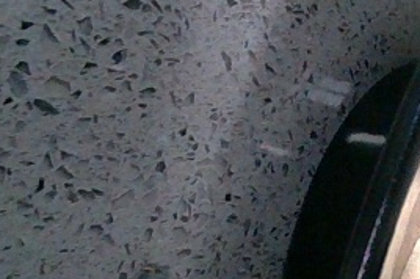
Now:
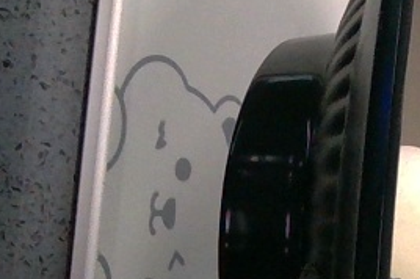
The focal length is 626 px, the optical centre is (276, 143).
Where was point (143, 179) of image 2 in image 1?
out of view
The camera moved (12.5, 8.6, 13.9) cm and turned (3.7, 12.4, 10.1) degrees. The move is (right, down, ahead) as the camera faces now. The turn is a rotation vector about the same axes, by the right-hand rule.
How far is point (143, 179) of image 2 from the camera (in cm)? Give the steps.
Same point in image 1: out of view, so can't triangulate
Estimated depth: about 21.6 cm
